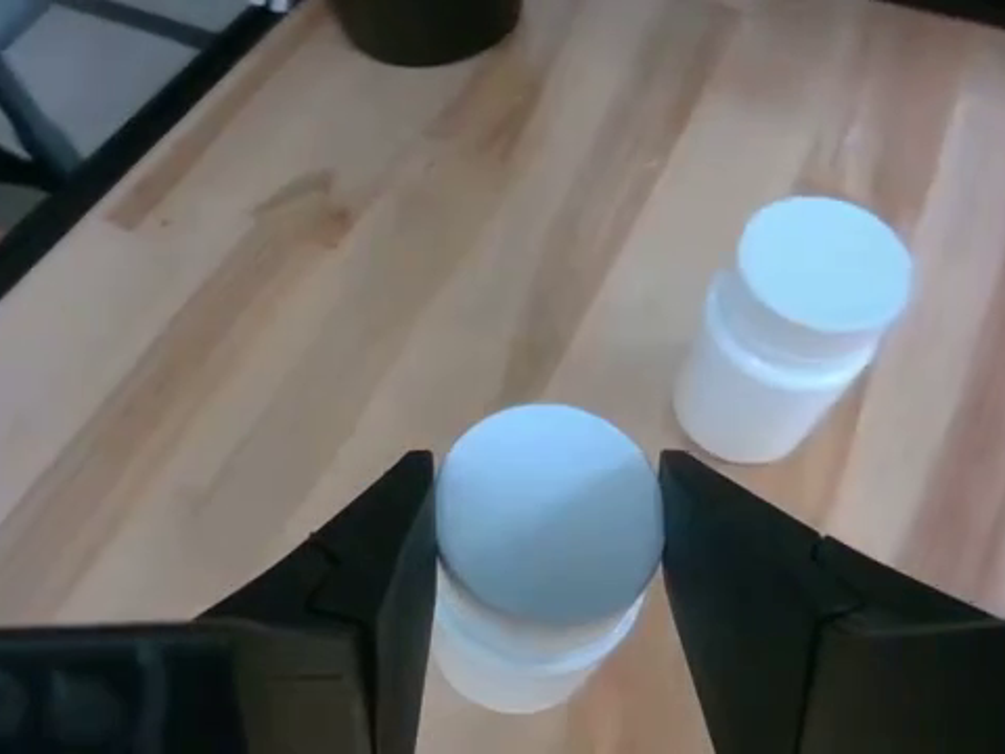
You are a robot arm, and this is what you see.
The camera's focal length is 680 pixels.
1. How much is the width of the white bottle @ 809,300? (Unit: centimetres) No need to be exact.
approximately 4 centimetres
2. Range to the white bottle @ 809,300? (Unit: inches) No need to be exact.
approximately 5 inches
